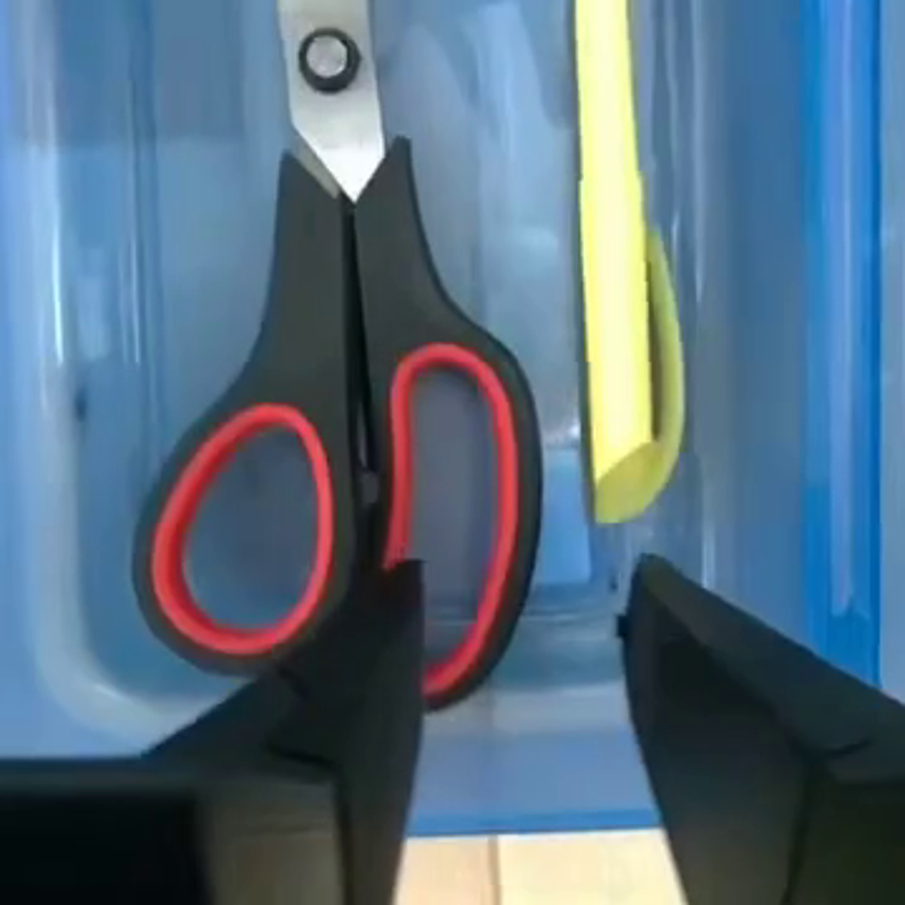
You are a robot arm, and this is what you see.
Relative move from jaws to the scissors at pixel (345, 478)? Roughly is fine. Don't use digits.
left by three centimetres, up by zero centimetres, forward by three centimetres
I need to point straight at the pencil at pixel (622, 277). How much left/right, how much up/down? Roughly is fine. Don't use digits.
right by two centimetres, up by three centimetres
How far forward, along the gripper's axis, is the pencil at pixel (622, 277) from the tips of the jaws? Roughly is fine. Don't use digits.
five centimetres
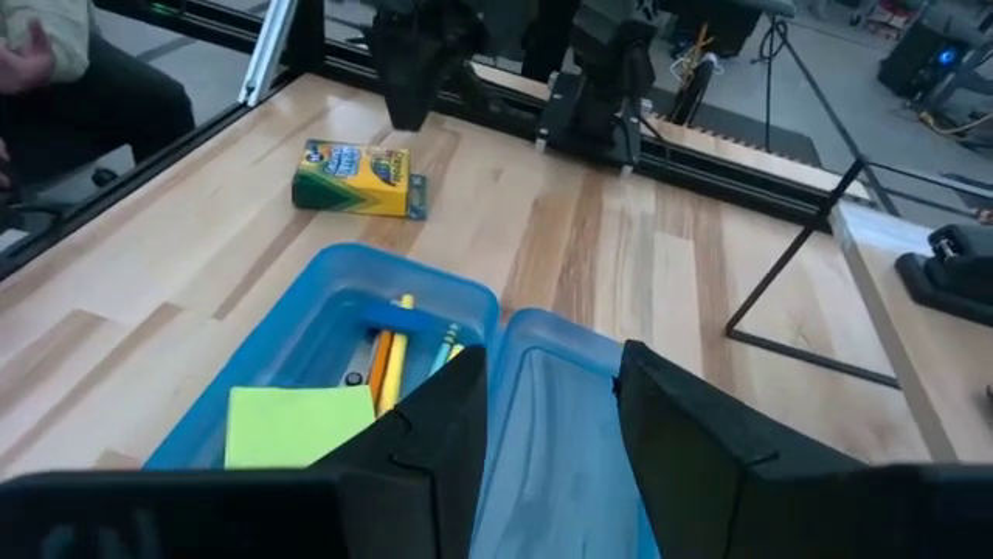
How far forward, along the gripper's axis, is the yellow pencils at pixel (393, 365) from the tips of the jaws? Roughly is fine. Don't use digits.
twenty centimetres
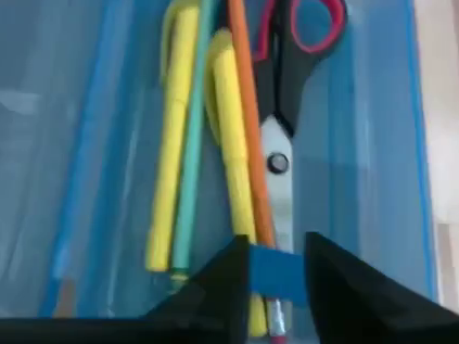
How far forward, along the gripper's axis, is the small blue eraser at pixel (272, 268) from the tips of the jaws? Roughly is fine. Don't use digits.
three centimetres
